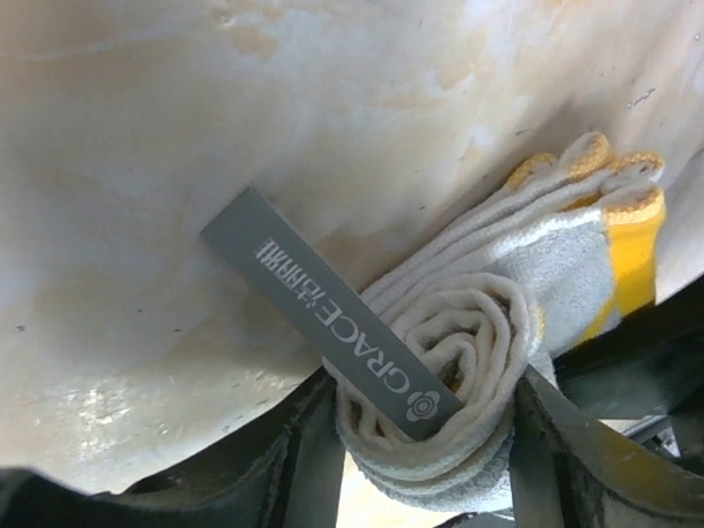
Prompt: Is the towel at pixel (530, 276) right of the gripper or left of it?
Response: Right

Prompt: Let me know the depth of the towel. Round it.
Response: 6 inches

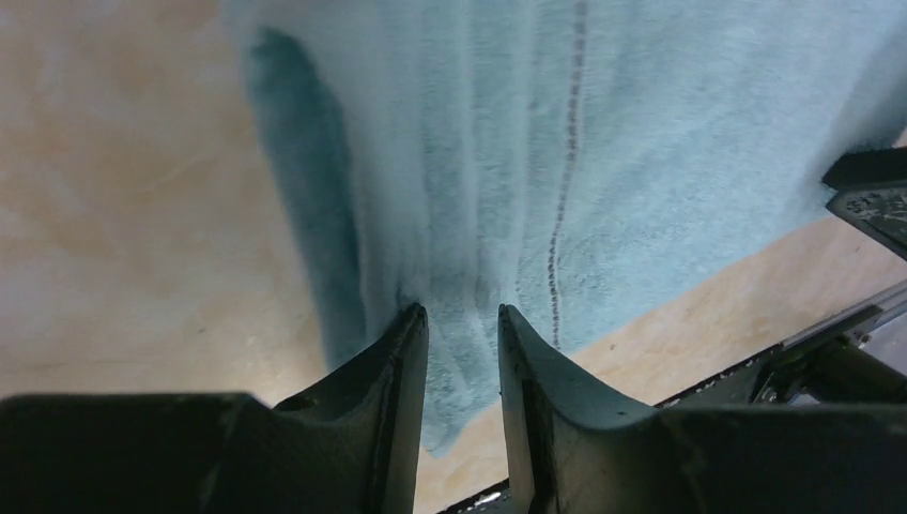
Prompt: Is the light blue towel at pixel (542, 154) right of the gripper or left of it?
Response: Right

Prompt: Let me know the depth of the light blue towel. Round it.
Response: 6 inches

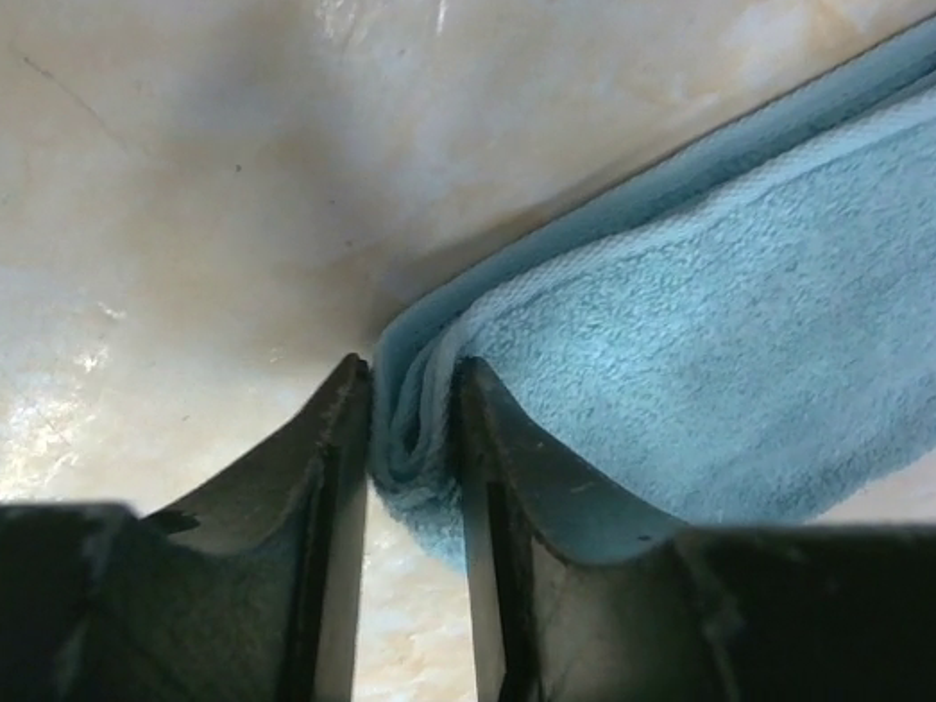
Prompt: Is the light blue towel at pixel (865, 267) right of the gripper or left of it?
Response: Right

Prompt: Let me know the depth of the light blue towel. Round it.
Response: 7 inches

